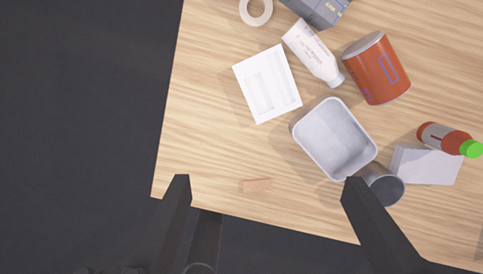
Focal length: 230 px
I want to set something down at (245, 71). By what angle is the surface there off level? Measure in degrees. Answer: 0°
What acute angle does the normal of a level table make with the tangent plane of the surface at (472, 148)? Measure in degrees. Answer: 89°
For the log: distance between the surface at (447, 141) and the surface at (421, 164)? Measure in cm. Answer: 8.1 cm
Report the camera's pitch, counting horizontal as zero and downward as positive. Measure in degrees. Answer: 71°
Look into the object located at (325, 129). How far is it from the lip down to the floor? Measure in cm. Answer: 3.5 cm
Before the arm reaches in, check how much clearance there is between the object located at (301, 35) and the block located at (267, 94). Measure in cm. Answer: 0.7 cm
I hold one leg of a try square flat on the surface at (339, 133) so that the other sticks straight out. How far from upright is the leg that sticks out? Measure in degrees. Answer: 0°
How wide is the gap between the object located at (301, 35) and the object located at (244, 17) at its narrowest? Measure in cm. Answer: 3.7 cm
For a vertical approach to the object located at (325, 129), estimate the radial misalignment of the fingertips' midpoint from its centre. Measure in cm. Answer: 19.3 cm
